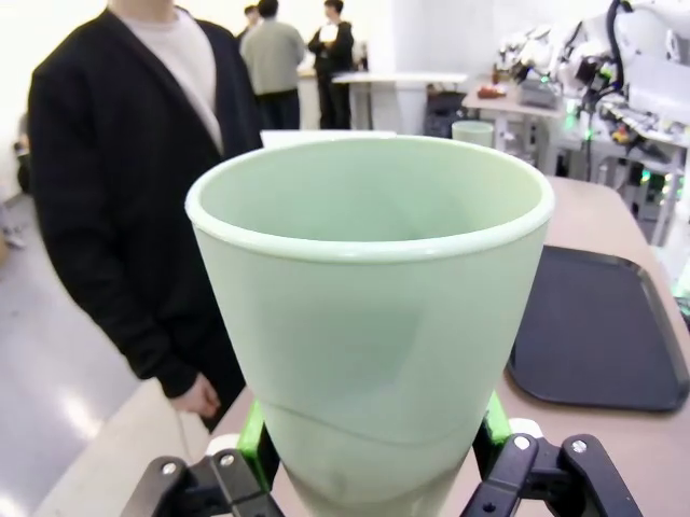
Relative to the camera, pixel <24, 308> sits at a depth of 211.9 cm.
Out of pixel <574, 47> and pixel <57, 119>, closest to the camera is pixel <57, 119>.
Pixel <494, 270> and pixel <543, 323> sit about 49.2 cm from each other.
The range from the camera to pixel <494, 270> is 6.3 cm.
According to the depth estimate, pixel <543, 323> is 48.2 cm from the camera.
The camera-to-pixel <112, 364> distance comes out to 167.4 cm.
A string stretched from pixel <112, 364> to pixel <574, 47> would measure 220.2 cm.
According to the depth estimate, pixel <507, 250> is 6.2 cm from the camera.
